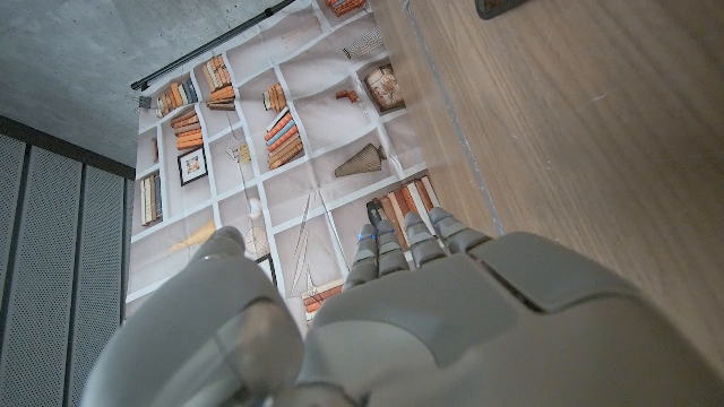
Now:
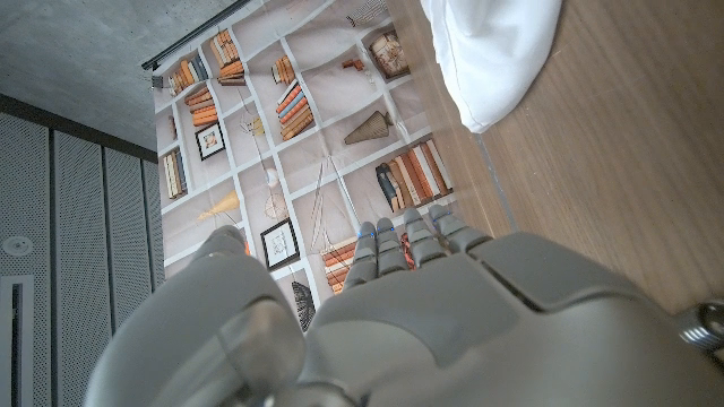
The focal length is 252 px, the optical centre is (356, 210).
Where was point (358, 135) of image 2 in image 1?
[349, 167]
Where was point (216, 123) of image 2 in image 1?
[201, 148]
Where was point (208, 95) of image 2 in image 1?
[195, 118]
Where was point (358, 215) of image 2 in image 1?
[345, 254]
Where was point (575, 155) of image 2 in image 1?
[624, 231]
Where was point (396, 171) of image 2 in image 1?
[388, 208]
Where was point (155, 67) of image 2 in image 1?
[144, 87]
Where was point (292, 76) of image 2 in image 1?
[283, 103]
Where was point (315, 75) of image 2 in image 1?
[306, 104]
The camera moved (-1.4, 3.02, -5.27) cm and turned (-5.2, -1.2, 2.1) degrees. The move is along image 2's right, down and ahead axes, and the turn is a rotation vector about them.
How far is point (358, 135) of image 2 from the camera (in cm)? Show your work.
Same point in image 1: (349, 167)
Lens distortion: small
With the camera's turn undone = (349, 167) rotated by (5.2, 1.2, -2.1) degrees = (352, 143)
Disparity in y = 143 - 135 = 8 px, too small to triangulate
Depth: about 68.6 cm
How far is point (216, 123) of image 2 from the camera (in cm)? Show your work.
Same point in image 1: (201, 148)
Lens distortion: small, but non-square pixels can throw off triangulation
Depth: about 82.6 cm
